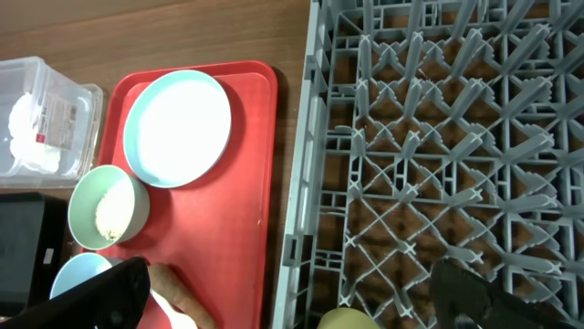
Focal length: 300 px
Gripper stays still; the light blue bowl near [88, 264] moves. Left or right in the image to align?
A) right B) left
A
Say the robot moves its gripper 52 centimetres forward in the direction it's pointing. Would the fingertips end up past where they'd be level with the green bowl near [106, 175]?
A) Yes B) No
A
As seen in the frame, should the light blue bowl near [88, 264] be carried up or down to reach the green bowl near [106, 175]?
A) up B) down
A
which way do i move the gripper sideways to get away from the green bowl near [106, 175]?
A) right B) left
A
